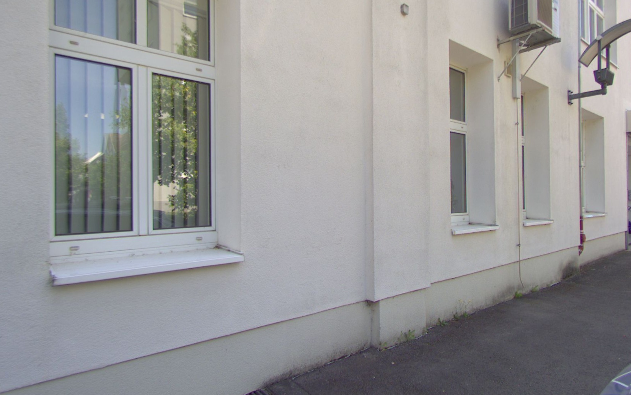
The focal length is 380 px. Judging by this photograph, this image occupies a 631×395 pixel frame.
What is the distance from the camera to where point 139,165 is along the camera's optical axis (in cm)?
270

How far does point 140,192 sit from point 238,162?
0.72 m

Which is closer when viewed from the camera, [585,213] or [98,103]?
[98,103]

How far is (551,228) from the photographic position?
650 cm

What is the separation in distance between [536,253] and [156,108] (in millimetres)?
5939

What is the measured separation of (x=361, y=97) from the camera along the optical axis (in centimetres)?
365

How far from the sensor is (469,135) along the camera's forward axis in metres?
5.62

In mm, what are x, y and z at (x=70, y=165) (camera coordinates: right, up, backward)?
(-1834, 231, -2860)

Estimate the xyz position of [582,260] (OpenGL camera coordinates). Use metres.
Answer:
(5.65, -1.28, -7.99)

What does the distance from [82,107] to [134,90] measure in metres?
0.57

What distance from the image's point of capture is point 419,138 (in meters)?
4.05

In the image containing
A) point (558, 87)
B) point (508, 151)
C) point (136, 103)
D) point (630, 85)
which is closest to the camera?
point (136, 103)

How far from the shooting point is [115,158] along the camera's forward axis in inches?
118

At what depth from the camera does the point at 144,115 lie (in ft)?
10.5

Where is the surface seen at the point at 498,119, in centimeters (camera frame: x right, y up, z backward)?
(258, 106, -534)

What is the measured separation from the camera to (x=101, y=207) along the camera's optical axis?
9.95ft

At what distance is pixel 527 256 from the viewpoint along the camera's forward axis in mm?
5895

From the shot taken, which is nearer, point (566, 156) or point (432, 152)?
point (432, 152)

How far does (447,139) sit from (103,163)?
4.19 m

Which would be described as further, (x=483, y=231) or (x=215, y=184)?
(x=483, y=231)

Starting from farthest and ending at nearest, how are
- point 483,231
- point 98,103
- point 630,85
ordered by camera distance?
1. point 630,85
2. point 483,231
3. point 98,103

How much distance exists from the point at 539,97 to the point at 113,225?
6959 mm

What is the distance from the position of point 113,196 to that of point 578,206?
973 cm
